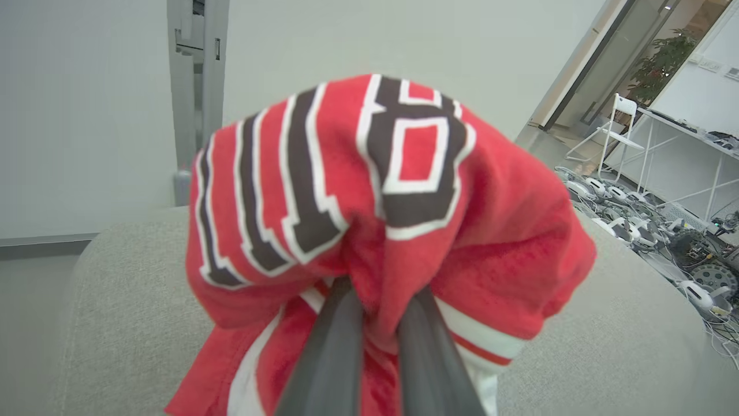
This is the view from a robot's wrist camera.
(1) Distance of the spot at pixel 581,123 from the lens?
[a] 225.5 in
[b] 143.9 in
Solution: b
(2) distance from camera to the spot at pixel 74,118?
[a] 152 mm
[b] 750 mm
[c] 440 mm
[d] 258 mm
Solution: c
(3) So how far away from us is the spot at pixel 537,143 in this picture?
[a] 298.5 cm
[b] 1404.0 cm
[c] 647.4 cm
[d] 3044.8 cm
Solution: a
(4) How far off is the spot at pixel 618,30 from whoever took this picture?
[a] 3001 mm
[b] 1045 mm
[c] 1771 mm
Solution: a
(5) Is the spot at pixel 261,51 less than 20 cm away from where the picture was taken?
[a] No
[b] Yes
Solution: a
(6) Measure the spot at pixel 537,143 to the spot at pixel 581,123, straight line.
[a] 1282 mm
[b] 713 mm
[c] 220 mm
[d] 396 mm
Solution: a
